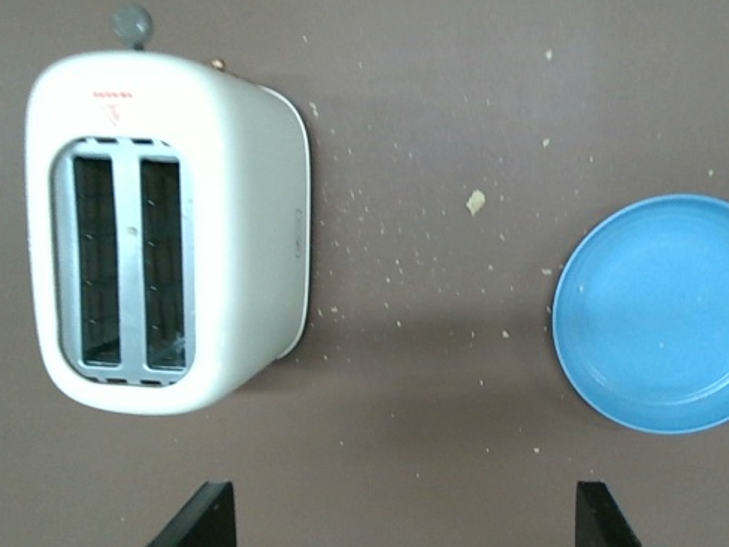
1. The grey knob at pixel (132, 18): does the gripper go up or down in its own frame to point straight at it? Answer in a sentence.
To aim directly at the grey knob at pixel (132, 18), the end effector must shift, in its own frame, up.
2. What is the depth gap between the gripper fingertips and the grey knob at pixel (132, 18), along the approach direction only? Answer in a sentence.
Measured along the approach axis, the fingertips are short of the grey knob at pixel (132, 18) by 7.6 in.
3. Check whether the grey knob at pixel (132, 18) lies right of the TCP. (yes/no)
No
